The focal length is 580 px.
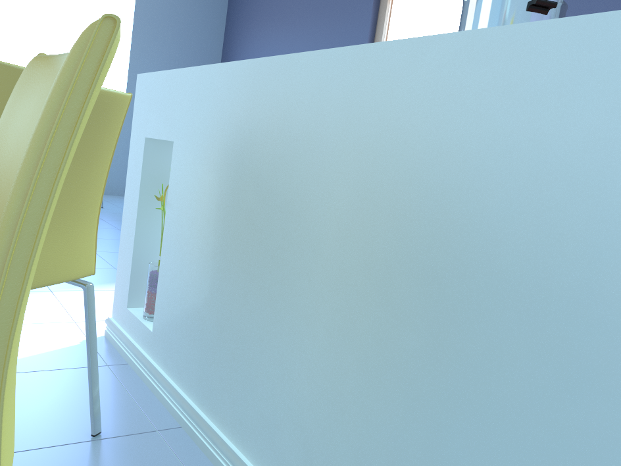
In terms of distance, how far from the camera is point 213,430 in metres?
1.17

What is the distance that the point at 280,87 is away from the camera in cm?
104

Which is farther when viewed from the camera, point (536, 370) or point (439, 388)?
point (439, 388)

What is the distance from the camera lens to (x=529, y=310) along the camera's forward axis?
613mm

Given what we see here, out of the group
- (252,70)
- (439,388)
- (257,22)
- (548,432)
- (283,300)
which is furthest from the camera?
(257,22)

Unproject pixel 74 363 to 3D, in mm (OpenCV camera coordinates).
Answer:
(-632, 349, 1557)

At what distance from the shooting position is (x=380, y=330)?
0.80m

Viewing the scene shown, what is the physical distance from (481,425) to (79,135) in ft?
1.69

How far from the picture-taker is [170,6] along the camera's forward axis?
590 cm

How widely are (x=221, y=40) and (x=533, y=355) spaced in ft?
20.3

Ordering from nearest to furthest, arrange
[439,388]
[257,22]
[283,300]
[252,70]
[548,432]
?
[548,432]
[439,388]
[283,300]
[252,70]
[257,22]

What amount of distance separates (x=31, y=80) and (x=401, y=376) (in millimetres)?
563

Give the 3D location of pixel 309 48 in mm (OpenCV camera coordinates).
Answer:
(-8, -1555, 4916)

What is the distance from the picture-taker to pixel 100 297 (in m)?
2.21

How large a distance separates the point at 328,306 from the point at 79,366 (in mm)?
942

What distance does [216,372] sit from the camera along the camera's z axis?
1198 mm

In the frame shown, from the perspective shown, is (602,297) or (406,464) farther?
(406,464)

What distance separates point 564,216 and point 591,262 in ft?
0.18

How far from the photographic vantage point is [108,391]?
1.42 metres

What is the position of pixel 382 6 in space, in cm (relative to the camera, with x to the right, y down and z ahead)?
(52, -164, 424)

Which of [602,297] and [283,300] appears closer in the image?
[602,297]

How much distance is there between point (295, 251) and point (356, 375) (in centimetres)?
24

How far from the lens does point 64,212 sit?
1044 mm
